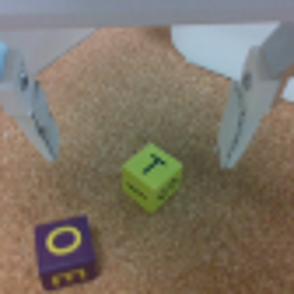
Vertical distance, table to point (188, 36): 3.0 cm
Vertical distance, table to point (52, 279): 1.7 cm
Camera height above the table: 25.6 cm
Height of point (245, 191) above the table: 0.0 cm
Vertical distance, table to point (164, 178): 3.4 cm
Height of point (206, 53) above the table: 1.8 cm
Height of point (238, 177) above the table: 0.0 cm
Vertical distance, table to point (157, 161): 3.5 cm
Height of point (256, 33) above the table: 5.4 cm
